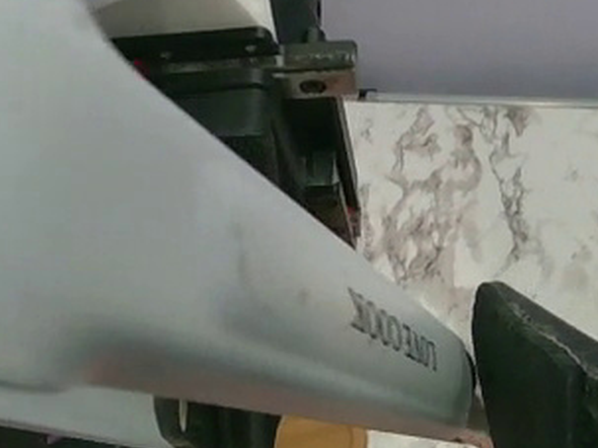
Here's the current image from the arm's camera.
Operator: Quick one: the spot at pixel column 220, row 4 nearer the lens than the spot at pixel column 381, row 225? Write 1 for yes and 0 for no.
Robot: 1
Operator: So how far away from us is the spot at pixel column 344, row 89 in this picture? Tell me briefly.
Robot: About 17.8 cm.
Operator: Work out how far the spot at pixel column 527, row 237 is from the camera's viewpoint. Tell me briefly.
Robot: Looks like 67.9 cm.
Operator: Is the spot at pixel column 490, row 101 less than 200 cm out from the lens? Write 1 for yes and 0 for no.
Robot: 1
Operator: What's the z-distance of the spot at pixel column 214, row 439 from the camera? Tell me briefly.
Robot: Its depth is about 20.2 cm.
